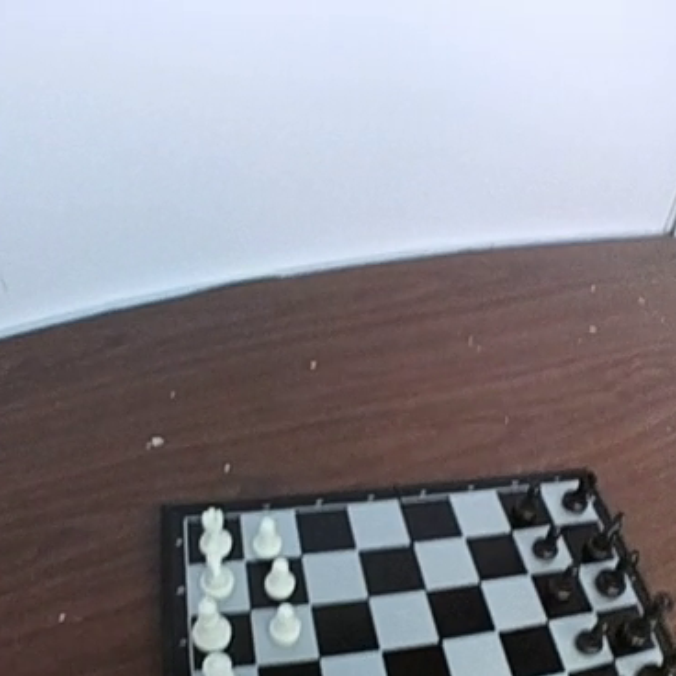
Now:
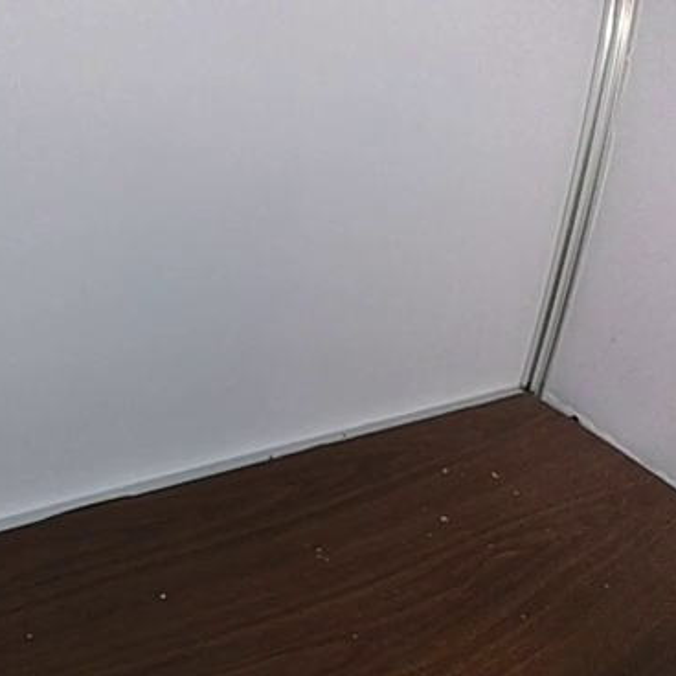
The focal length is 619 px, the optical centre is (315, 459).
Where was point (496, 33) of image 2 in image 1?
out of view
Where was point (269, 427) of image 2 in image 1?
[420, 227]
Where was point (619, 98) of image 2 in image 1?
out of view
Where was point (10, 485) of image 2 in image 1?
[156, 261]
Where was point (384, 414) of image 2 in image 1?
[532, 233]
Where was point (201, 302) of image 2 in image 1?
[363, 90]
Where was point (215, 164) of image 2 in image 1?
out of view
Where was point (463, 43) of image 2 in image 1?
out of view
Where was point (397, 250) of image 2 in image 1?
[556, 68]
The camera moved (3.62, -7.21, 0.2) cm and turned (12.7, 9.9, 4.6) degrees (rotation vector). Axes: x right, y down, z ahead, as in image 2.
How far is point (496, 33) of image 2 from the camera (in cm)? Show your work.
Same point in image 1: out of view, so can't triangulate
Depth by eye ≈ 55.8 cm
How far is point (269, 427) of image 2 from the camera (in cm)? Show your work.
Same point in image 1: (420, 227)
Lens distortion: too large to triangulate
Depth by eye ≈ 67.5 cm
